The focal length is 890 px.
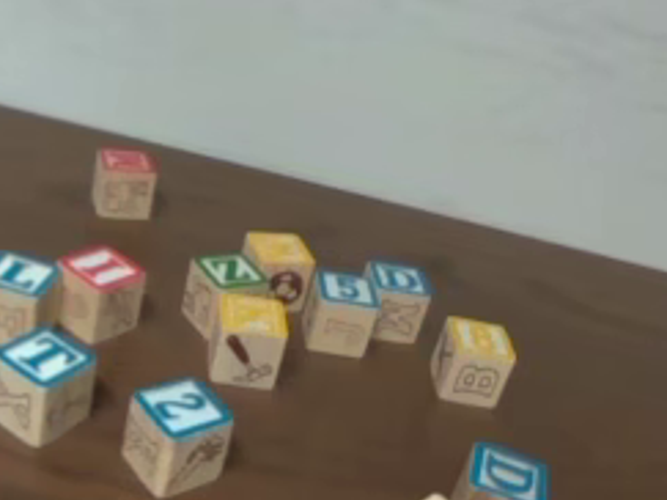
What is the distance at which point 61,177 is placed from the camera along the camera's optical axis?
53.9cm

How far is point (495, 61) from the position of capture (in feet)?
1.949

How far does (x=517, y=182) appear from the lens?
630 mm

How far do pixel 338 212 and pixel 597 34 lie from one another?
200 millimetres

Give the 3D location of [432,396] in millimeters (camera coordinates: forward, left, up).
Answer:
(437, -48, -73)

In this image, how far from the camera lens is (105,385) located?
1.246 ft

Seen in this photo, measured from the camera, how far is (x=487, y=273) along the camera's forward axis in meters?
0.577

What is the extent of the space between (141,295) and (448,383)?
0.155 meters

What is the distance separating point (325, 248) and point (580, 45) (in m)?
0.213

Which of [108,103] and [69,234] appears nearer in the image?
[69,234]

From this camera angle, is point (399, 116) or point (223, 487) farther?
point (399, 116)

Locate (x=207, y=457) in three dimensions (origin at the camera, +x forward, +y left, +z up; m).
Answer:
(0.334, 0.048, -0.079)

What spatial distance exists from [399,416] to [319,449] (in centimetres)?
5.2

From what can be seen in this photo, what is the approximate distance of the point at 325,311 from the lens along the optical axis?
1.423ft

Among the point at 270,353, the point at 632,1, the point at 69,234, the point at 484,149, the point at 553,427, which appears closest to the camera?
the point at 270,353

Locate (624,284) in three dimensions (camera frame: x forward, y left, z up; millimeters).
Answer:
(620, -198, -24)

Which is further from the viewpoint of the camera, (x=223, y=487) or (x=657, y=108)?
(x=657, y=108)

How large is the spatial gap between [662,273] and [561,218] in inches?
3.37

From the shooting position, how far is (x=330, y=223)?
583 mm

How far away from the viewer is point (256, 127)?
0.616 metres

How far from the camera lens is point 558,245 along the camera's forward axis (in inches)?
25.55

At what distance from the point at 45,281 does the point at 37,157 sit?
0.195 meters

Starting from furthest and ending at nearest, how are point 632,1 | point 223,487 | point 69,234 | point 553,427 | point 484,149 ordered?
point 484,149, point 632,1, point 69,234, point 553,427, point 223,487
